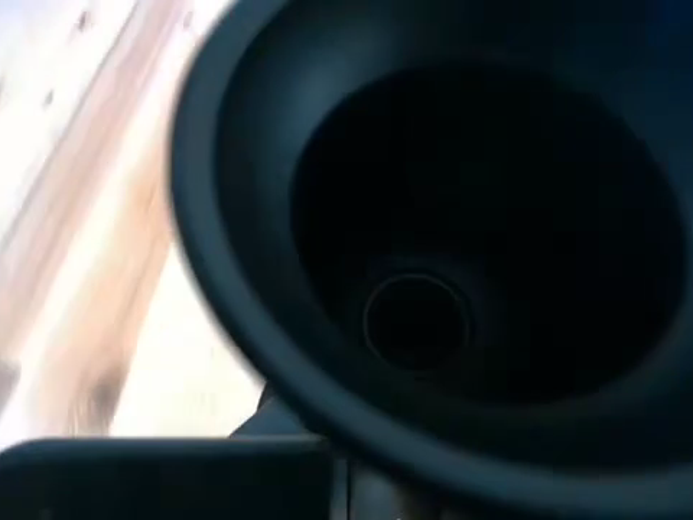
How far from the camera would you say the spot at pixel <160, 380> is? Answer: About 23.0 centimeters
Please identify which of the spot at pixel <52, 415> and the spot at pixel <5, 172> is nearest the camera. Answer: The spot at pixel <52, 415>
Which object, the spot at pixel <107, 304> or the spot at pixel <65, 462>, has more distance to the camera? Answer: The spot at pixel <107, 304>
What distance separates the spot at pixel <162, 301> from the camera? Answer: About 25.1 centimeters
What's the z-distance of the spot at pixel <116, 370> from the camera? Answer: About 22.4 centimeters
